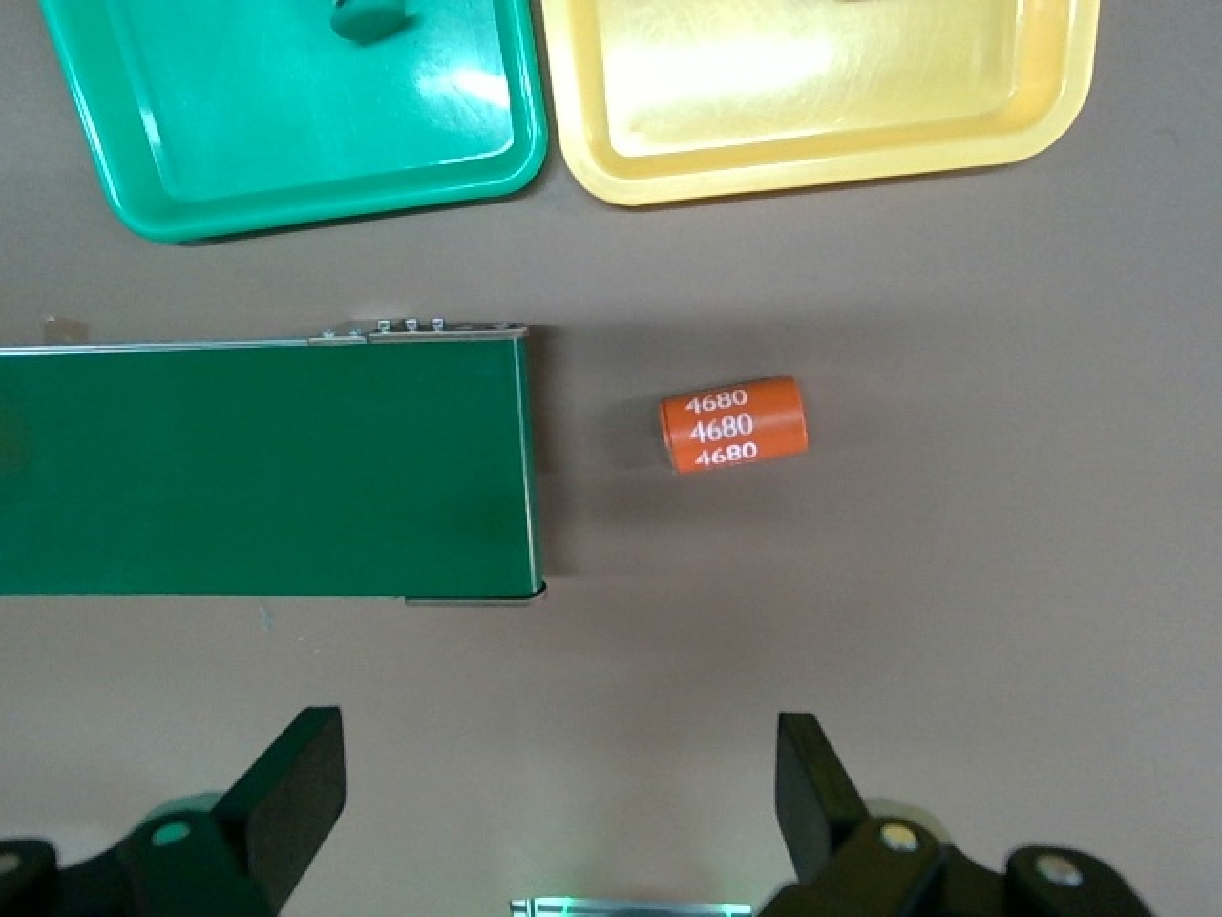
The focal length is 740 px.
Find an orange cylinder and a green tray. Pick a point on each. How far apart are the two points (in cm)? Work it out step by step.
Orange cylinder: at (745, 421), depth ≈ 41.7 cm
Green tray: at (235, 119), depth ≈ 41.5 cm
Difference across the image ≈ 33.6 cm
Depth difference = 41.7 − 41.5 = 0.2 cm
Distance = √(difference across the image² + depth difference²) = √(33.6² + 0.2²) = 33.6 cm
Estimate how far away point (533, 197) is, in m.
0.420
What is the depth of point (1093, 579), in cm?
47.8
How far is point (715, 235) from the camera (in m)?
0.421
